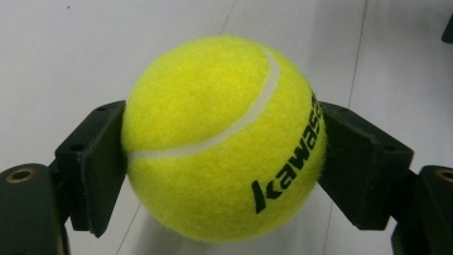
How far should the jaws open to grab the tennis ball near (223, 140)? Use centimetres.
5.3 centimetres
depth of the tennis ball near (223, 140)
Use centimetres.
6.0 centimetres
